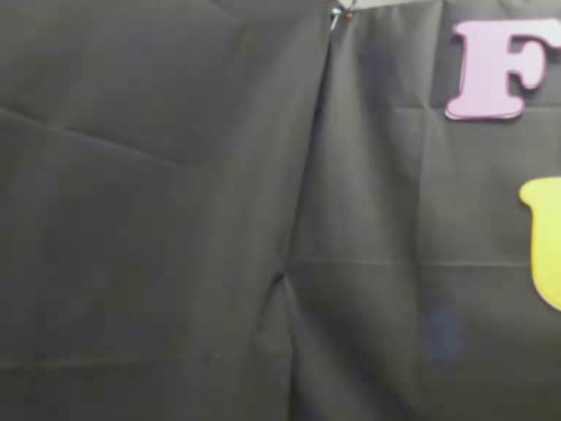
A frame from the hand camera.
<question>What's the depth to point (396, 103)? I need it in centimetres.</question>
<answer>Depth: 111.2cm.</answer>
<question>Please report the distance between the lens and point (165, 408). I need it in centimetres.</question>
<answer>78.3cm from the camera.</answer>
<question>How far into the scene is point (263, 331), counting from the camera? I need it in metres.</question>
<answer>1.009m, roughly.</answer>
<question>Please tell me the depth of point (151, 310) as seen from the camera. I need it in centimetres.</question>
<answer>81.2cm from the camera.</answer>
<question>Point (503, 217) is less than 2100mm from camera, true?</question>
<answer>yes</answer>
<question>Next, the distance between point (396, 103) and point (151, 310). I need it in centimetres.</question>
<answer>Best guess: 77.1cm.</answer>
